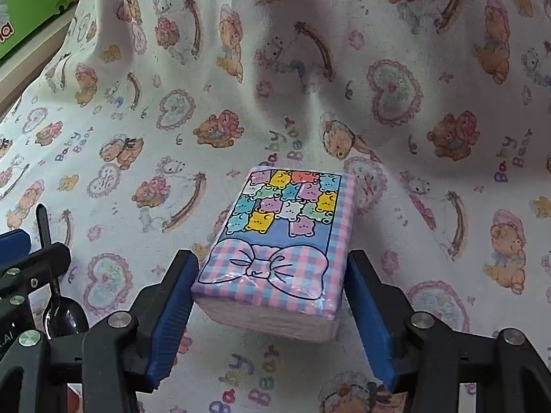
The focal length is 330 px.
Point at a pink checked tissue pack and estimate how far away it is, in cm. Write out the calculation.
Pixel: (279, 247)
Edges: (214, 241), (346, 260)
Size in pixels = sqrt((346 - 214)^2 + (260 - 241)^2) = 133 px
True size: about 4.9 cm
Distance from the camera = focal length * true size / size in pixels = 330 * 4.9 / 133 = 12.2 cm
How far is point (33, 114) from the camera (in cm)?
26.4
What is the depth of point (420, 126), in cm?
16.2
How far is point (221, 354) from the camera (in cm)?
12.6
